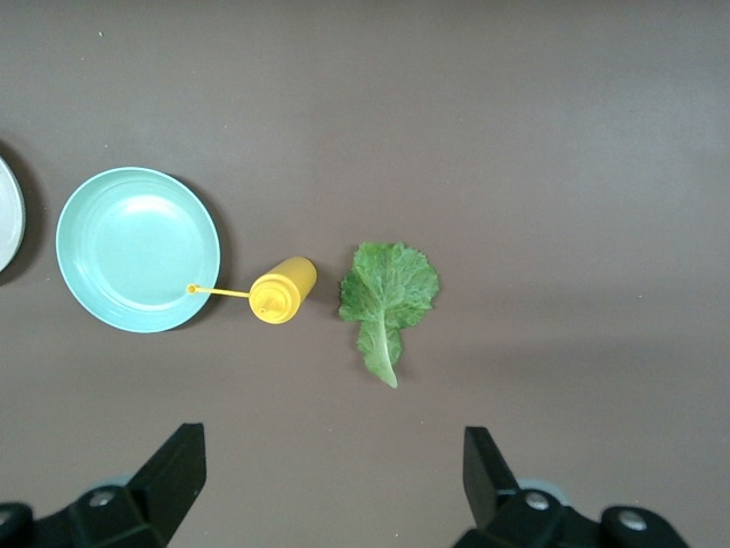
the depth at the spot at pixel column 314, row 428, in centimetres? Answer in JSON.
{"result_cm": 58.2}

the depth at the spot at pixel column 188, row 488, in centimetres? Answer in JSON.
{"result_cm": 13.6}

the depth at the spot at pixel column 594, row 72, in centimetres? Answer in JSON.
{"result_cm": 50.1}

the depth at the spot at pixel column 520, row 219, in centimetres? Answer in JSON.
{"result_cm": 53.0}

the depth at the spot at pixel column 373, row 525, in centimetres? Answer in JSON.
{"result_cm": 60.3}

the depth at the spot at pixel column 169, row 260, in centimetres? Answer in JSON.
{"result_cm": 54.4}

